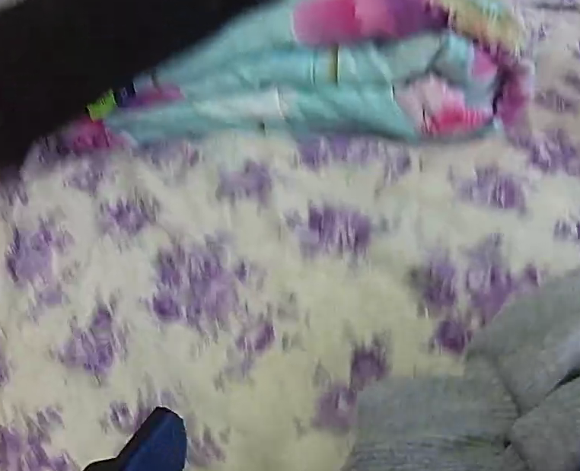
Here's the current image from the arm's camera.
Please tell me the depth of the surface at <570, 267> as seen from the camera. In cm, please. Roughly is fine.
Approximately 22 cm.
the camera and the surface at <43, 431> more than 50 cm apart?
Nope.
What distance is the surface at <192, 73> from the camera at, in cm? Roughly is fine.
Approximately 36 cm.
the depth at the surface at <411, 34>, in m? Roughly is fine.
Approximately 0.29 m.
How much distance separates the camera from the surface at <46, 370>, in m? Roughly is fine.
Approximately 0.25 m.
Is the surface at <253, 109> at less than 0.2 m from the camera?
Nope.
